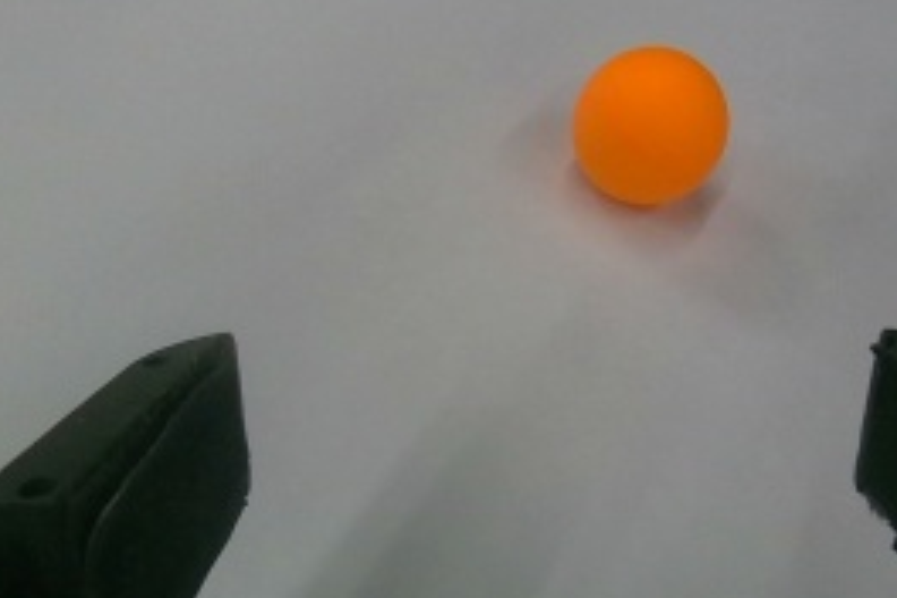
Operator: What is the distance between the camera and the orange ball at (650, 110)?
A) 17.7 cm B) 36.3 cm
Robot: A)
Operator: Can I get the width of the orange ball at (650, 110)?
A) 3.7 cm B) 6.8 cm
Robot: A)
